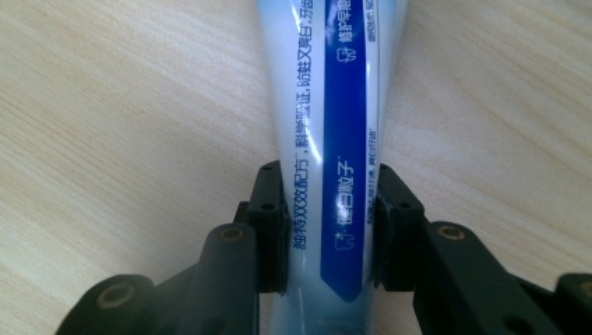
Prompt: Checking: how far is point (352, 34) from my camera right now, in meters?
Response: Around 0.075 m.

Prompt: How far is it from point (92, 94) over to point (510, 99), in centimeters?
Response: roughly 16.1 cm

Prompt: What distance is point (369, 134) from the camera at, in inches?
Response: Somewhere near 3.1 in.

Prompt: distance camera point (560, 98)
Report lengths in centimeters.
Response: I'd estimate 11.5 cm.

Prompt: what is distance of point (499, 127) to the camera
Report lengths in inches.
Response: Close to 4.5 in.

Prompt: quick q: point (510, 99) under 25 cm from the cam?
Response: Yep.

